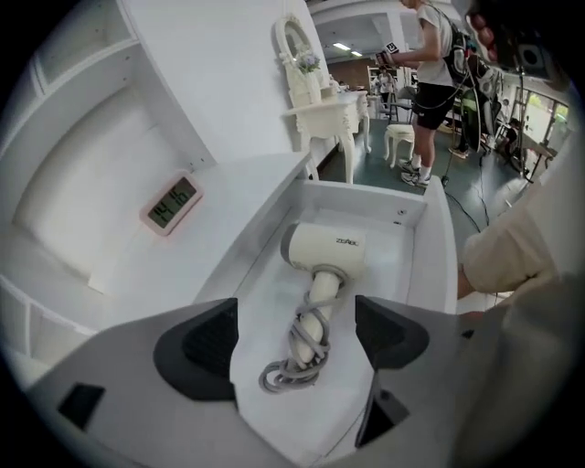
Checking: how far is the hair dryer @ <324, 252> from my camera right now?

0.171 metres

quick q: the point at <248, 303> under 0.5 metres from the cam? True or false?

True

